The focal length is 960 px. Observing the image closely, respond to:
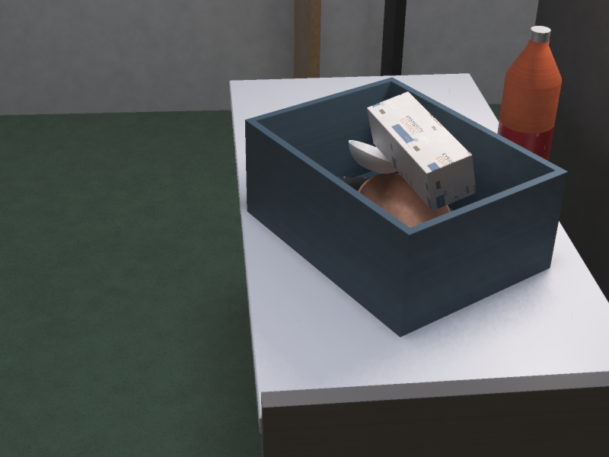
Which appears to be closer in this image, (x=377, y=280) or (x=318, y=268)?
(x=377, y=280)

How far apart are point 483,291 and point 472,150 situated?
250 mm

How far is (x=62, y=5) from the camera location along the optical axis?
3555mm

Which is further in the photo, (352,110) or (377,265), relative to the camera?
(352,110)

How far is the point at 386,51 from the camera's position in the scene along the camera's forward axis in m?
3.275

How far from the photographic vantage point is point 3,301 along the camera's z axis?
2.763 m

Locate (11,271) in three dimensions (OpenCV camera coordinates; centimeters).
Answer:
(-88.1, 13.0, 288.7)

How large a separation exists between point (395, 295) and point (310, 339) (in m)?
0.133

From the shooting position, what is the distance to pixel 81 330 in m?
2.654

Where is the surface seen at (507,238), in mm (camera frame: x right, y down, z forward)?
(291, 15, 1374)

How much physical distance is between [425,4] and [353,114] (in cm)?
217.3

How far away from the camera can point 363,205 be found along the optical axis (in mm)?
1307

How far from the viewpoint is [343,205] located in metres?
1.349

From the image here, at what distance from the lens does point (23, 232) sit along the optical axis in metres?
3.067

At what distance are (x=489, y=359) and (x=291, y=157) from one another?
41.2 centimetres

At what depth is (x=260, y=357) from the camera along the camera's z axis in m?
1.292

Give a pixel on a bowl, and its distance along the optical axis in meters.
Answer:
(370,159), 1.503 meters
